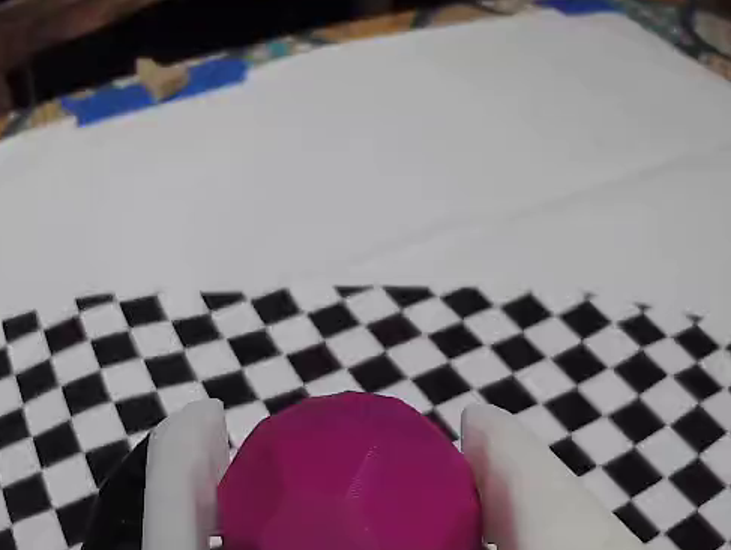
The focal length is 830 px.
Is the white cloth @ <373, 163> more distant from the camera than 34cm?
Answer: yep
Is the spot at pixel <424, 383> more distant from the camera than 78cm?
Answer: nope
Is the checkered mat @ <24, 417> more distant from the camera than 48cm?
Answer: nope
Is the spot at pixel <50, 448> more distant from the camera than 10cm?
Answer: yep
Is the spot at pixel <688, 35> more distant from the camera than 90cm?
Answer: nope
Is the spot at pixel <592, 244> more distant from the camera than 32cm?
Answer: yep
